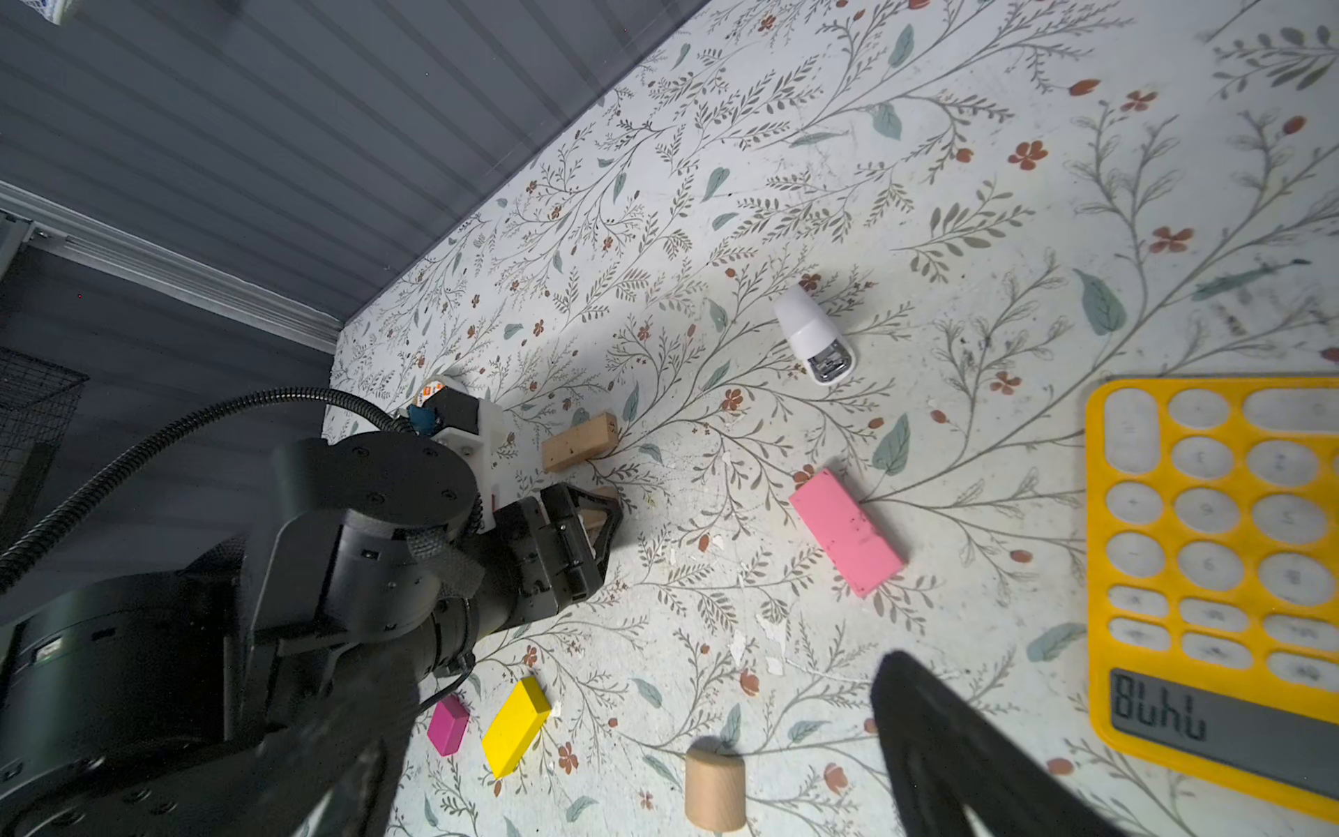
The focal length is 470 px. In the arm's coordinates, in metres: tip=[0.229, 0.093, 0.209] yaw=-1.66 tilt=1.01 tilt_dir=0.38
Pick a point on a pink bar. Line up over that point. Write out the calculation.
Pink bar: pixel (843, 533)
Where the gripper would land: (868, 635)
Offset right in the image ≈ -0.001 m
Offset up in the image ≈ 0.047 m
Image right, in the arm's axes = (cos(yaw), sin(yaw)) = (cos(-1.66), sin(-1.66)) = (-0.089, -0.996)
Image up, in the arm's axes = (-sin(yaw), cos(yaw)) = (0.996, -0.089)
Move = offset right × image right + offset up × image up = -0.001 × (-0.089, -0.996) + 0.047 × (0.996, -0.089) = (0.047, -0.003) m
New position = tip + move = (0.229, 0.093) + (0.047, -0.003) = (0.276, 0.090) m
Length of the move = √(0.047² + (-0.003)²) = 0.047 m
Already lined up (within 0.02 m)? 0.047 ≥ 0.02, so no
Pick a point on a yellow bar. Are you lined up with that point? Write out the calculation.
Yellow bar: pixel (515, 725)
Where the gripper would land: (868, 635)
Offset right in the image ≈ -0.255 m
Offset up in the image ≈ -0.061 m
Image right, in the arm's axes = (cos(yaw), sin(yaw)) = (cos(-1.66), sin(-1.66)) = (-0.089, -0.996)
Image up, in the arm's axes = (-sin(yaw), cos(yaw)) = (0.996, -0.089)
Move = offset right × image right + offset up × image up = -0.255 × (-0.089, -0.996) + (-0.061) × (0.996, -0.089) = (-0.038, 0.259) m
New position = tip + move = (0.229, 0.093) + (-0.038, 0.259) = (0.191, 0.352) m
Length of the move = √((-0.038)² + 0.259²) = 0.262 m
Lined up (within 0.02 m)? 0.262 ≥ 0.02, so no
